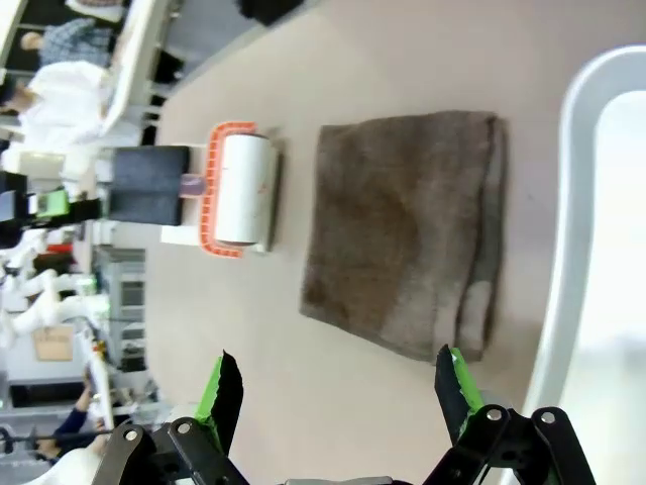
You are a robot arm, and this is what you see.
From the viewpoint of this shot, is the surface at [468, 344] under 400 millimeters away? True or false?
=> true
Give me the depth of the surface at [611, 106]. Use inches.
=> 5.7 inches
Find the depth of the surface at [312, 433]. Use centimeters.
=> 32.5 centimeters
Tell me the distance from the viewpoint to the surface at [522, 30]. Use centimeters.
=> 18.4 centimeters
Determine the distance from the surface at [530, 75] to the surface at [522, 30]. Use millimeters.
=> 34 millimeters
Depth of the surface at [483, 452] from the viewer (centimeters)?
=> 7.4 centimeters
